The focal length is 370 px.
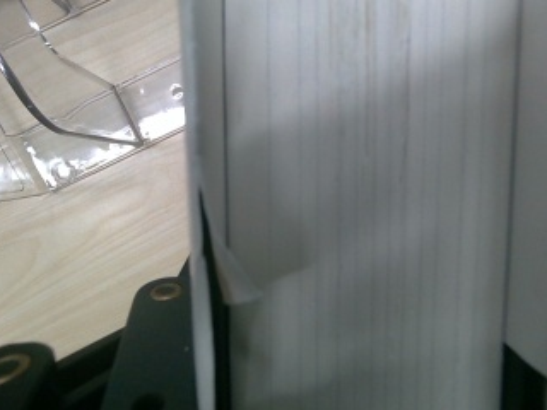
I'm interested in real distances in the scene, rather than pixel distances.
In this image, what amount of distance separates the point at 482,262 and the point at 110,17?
28.3 cm

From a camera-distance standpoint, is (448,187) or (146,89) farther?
(146,89)

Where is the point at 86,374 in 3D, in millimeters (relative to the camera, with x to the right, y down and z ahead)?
(-33, 30, 66)

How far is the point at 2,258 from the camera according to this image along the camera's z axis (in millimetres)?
278

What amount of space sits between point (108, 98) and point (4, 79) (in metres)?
0.072

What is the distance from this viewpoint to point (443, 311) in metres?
0.063

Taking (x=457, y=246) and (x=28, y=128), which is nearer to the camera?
(x=457, y=246)

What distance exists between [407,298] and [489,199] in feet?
0.071

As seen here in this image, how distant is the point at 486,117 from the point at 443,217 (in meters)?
0.018

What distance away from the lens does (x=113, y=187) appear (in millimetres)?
274

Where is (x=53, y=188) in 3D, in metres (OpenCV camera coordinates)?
(-0.159, -0.012, 0.272)

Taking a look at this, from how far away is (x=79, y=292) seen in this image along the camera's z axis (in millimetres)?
283

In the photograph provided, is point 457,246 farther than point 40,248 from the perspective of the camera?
No

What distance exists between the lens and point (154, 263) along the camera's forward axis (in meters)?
0.283

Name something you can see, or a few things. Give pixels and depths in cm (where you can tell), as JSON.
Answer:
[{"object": "white book", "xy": [383, 187], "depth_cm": 6.1}, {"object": "clear plastic tray", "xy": [50, 128]}]

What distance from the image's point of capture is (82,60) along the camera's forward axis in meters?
0.262

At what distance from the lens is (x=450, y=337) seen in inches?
2.50

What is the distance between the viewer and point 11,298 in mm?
282
